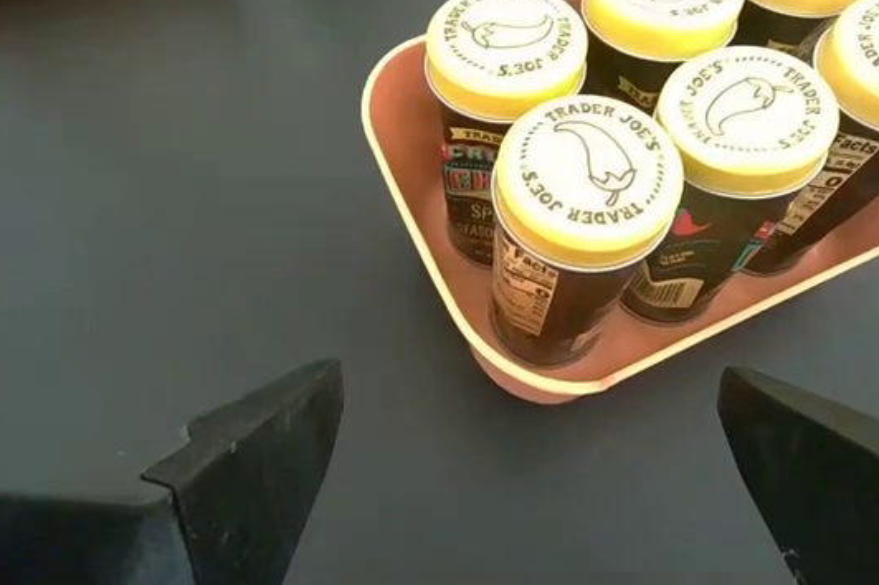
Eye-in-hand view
- When the tan-lidded jar seen at 655,28 is dragged toward the photo's centre, which side of it trails, left or right?
A: right
B: left
- A
- Counting everything to the gripper's right as seen by the camera, is the tan-lidded jar seen at 655,28 one of the things counted?
A: no
B: yes
- B
